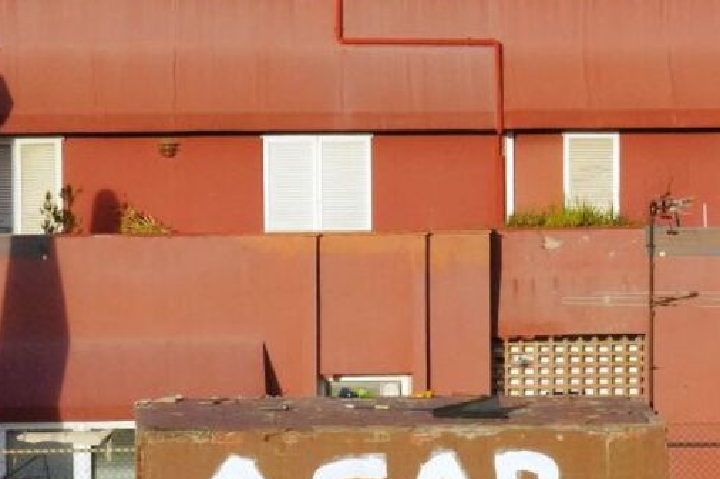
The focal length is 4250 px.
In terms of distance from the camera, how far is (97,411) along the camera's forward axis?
42.3 meters

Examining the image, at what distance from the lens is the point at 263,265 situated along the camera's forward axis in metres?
43.3

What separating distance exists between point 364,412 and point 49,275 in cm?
764

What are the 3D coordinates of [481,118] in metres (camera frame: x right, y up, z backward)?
(1.31, 1.30, -45.81)

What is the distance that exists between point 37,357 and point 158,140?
157 inches

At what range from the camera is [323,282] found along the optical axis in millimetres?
43409

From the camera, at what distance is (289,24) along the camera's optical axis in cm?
4631

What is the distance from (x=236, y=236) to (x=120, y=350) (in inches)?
66.1

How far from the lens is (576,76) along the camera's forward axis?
46.2 metres

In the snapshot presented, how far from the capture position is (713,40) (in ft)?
152

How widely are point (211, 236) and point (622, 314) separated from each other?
430 cm

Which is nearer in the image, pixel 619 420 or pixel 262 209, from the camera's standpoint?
pixel 619 420

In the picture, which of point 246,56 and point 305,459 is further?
point 246,56

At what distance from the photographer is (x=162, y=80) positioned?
1808 inches

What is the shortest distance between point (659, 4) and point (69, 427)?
8.59 meters

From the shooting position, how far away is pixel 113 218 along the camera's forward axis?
4578 cm

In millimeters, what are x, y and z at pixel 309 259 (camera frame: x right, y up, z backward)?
(-515, -203, -43321)

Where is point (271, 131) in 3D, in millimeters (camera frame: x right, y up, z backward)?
(-957, 1163, -45790)

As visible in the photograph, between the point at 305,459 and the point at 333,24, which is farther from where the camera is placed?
the point at 333,24

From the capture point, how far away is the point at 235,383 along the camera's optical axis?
42.7 metres

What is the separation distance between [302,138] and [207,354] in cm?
395
